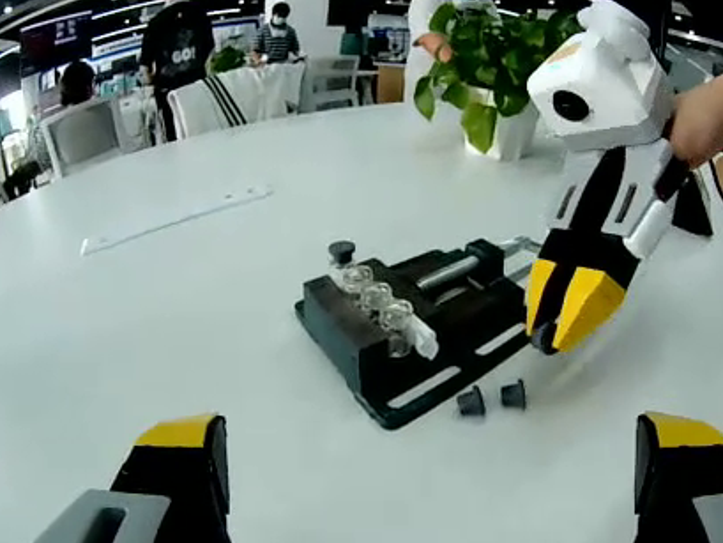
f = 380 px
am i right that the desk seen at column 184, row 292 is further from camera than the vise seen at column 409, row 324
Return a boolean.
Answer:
true
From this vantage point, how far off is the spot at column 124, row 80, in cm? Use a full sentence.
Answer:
The depth of the spot at column 124, row 80 is 438.5 cm.
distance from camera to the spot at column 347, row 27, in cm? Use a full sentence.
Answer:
The depth of the spot at column 347, row 27 is 326.5 cm.
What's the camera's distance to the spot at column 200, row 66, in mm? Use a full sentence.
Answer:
The spot at column 200, row 66 has a depth from the camera of 1961 mm.
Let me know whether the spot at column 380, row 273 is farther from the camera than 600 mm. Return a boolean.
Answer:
false
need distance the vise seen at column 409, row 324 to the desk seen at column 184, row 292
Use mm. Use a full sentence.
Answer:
Measured point to point, the vise seen at column 409, row 324 and the desk seen at column 184, row 292 are 237 mm apart.
